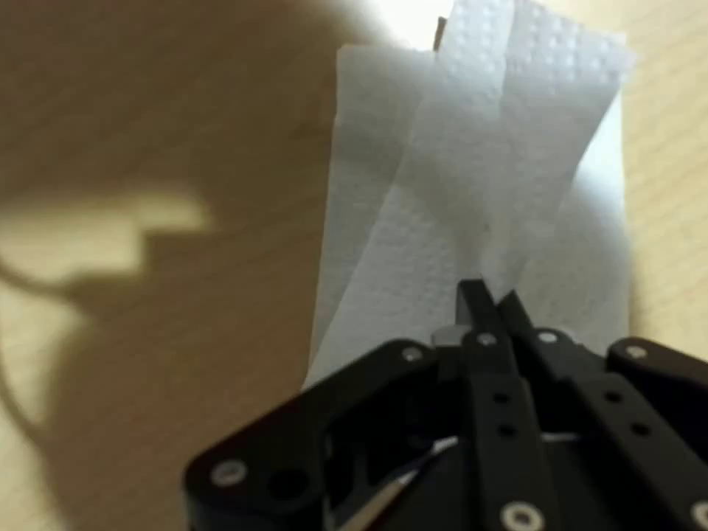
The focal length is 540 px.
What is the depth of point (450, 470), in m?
0.088
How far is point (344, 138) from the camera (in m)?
0.176
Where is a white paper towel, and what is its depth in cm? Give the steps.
Location: (521, 89)
Opposite edges: (331, 190), (620, 195)
Apparent span = sqrt((620 - 331)^2 + (195 - 190)^2) = 289 px
Real span ≈ 9.8 cm
Distance = focal length * real span / apparent span = 540 * 9.8 / 289 = 18.3 cm
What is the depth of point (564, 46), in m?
0.169
